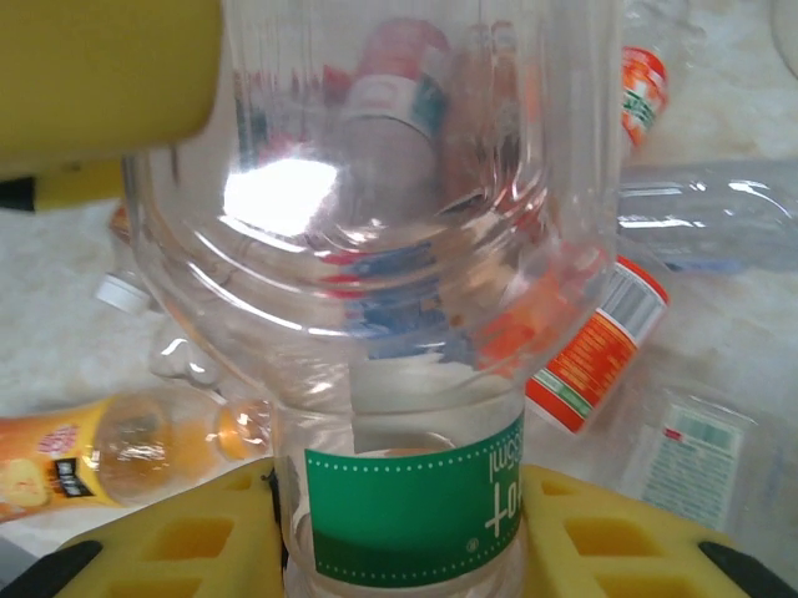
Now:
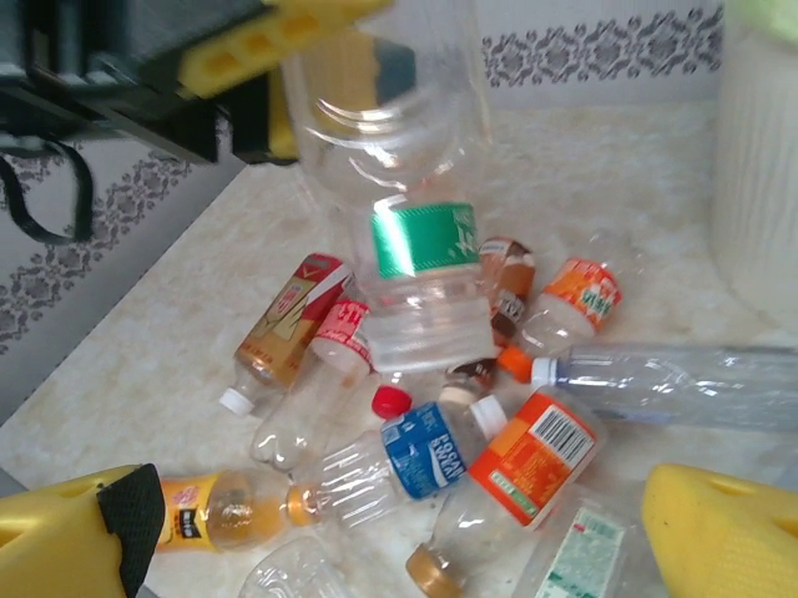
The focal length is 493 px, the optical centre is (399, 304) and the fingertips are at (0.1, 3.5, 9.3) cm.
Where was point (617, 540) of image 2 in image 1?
[733, 448]
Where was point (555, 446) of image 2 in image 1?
[619, 319]
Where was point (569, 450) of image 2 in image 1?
[635, 320]
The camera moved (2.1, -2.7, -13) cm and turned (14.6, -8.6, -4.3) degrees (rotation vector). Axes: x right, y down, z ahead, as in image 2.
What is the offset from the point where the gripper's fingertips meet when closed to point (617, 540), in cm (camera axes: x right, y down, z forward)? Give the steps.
In image 1: (733, 448)
Lens distortion: small
Without the rotation = (733, 448) rotated by (-14.6, 8.6, 4.3) degrees = (892, 669)
Parallax in x = 892 - 617 = 275 px
Pixels from centre = 892 - 399 = 493 px
Depth = (focal length * move right - pixels from centre * move ahead) / parallax = (493 * 2.1 - 493 * (-13)) / 275 = (1035.3 - (-6409)) / 275 = 7444.3 / 275 = 27.1 cm
Right of the camera ≈ 12.2 cm
Down from the camera ≈ 13.2 cm
From the fingertips = (right, down, depth) - fingertips = (12.2, 13.2, 27.1) - (0.1, 3.5, 9.3) = (12.1, 9.7, 17.8) cm
Between the fingers? no
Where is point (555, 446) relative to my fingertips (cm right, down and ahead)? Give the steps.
In image 1: (619, 319)
Lens distortion: small
Without the rotation = (619, 319) rotated by (-14.6, 8.6, 4.3) degrees = (722, 478)
Parallax in x = 722 - 555 = 167 px
Pixels from centre = 722 - 399 = 323 px
Depth = (focal length * move right - pixels from centre * move ahead) / parallax = (493 * 2.1 - 323 * (-13)) / 167 = (1035.3 - (-4199)) / 167 = 5234.3 / 167 = 31.3 cm
Right of the camera = (x - centre x) * depth / focal length = (555 - 399) * 31.3 / 493 = 9.9 cm
Down from the camera = (y - centre y) * depth / focal length = (446 - 304) * 31.3 / 493 = 9.0 cm
From the fingertips = (right, down, depth) - fingertips = (9.9, 9.0, 31.3) - (0.1, 3.5, 9.3) = (9.8, 5.5, 22.0) cm
Between the fingers? no
